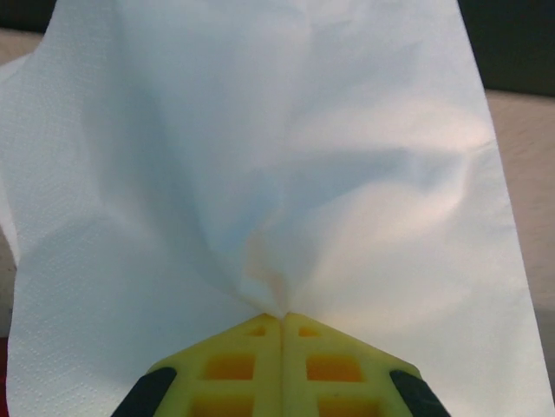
lens-to-surface at <525, 222> distance: 33.5 cm
the surface at <547, 150> observed depth: 35.5 cm
closer to camera (the surface at <351, 367> vs the surface at <16, 51>): The surface at <351, 367>
the surface at <472, 27> z-depth: 27.6 cm
farther object (the surface at <234, 345> | the surface at <527, 151>): The surface at <527, 151>
